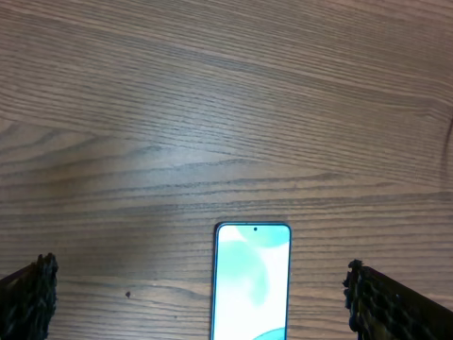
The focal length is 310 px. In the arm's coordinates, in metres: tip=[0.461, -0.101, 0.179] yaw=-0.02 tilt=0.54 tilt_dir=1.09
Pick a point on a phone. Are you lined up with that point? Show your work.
Phone: at (253, 245)
Where the gripper would land: (150, 212)
Gap right in the image ~ 0.096 m
Gap up in the image ~ -0.031 m
Image right, in the arm's axes = (cos(yaw), sin(yaw)) = (cos(-0.02), sin(-0.02)) = (1.000, -0.020)
Image up, in the arm's axes = (-sin(yaw), cos(yaw)) = (0.020, 1.000)
Move = gap right * image right + gap up * image up = 0.096 * (1.000, -0.020) + (-0.031) * (0.020, 1.000) = (0.095, -0.033) m
Goal = tip + move = (0.461, -0.101) + (0.095, -0.033) = (0.556, -0.134) m
Length of the move = sqrt(0.095**2 + (-0.033)**2) = 0.101 m
Lined up (within 0.02 m)? 0.101 >= 0.02, so no
